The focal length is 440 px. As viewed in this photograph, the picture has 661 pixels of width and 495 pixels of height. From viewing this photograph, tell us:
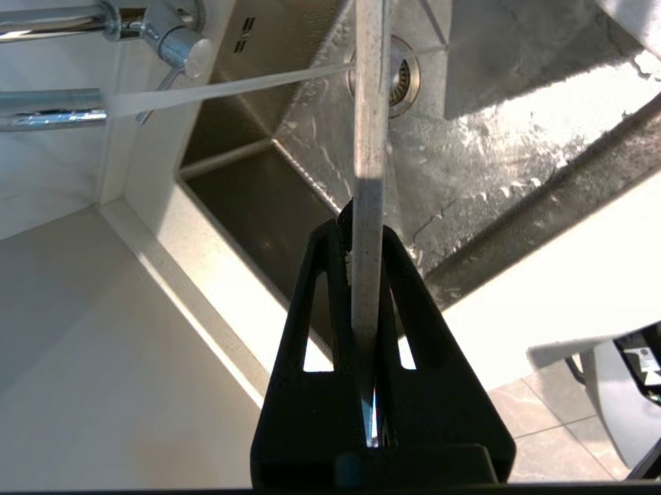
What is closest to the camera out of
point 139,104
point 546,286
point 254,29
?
point 139,104

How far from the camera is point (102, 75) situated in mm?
575

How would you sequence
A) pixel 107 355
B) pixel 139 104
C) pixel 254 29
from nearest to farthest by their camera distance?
1. pixel 139 104
2. pixel 254 29
3. pixel 107 355

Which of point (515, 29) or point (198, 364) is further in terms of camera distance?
point (198, 364)

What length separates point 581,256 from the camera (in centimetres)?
37.6

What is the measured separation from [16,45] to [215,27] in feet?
0.706

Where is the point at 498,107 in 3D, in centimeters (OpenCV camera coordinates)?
(21.7, -18.1, 57.9)

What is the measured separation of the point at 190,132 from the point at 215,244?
0.180m

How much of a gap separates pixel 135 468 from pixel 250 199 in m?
0.449

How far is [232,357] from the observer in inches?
30.39

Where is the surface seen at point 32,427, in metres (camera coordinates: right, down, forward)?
(-0.417, 0.252, 0.593)

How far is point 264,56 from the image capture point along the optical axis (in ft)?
1.974

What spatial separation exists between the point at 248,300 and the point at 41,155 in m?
0.372

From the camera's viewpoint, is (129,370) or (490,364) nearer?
(490,364)

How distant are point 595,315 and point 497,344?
0.335 ft

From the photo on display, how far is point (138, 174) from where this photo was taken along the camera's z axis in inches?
30.12

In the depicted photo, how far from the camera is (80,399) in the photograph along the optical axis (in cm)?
64.1

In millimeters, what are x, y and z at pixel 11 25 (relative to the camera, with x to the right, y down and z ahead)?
(-285, -198, 378)

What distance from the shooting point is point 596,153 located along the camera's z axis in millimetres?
530

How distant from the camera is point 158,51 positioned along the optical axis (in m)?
0.476

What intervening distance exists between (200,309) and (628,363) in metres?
0.971

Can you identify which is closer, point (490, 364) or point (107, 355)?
point (490, 364)

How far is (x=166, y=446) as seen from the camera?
2.175 ft
